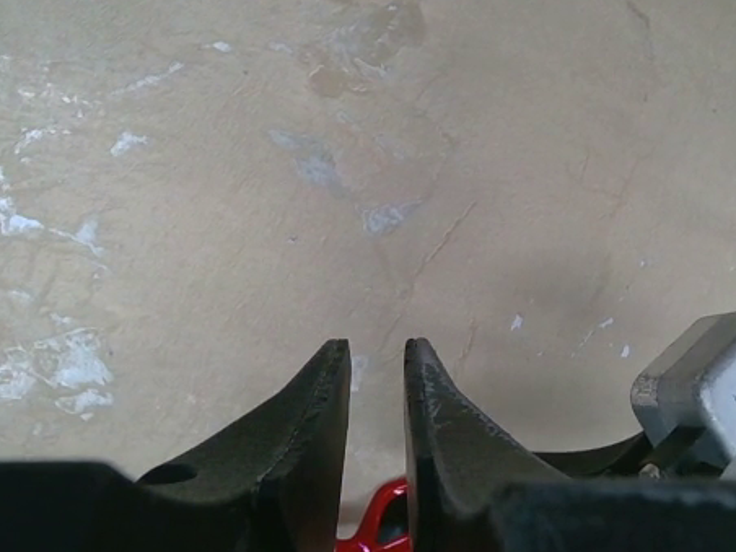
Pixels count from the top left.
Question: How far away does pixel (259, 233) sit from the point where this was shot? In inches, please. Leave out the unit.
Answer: 10.5

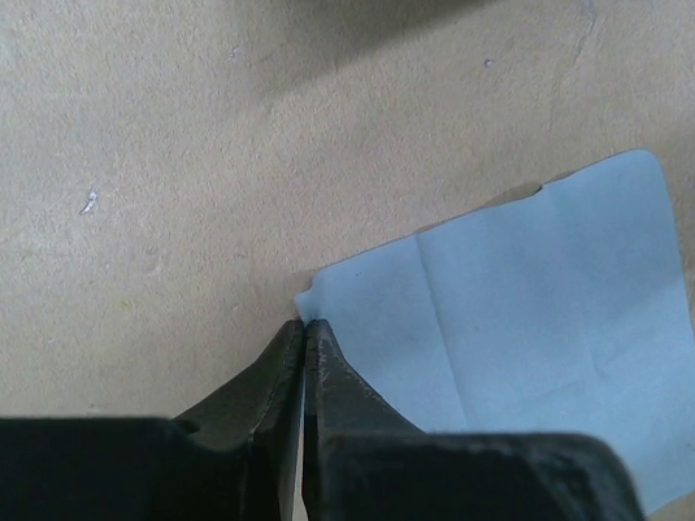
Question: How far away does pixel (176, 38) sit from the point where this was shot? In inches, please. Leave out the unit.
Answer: 5.0

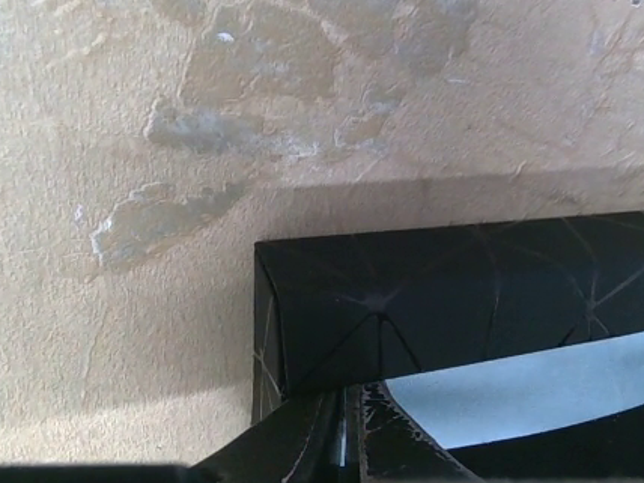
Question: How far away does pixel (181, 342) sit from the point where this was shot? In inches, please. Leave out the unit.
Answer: 5.4

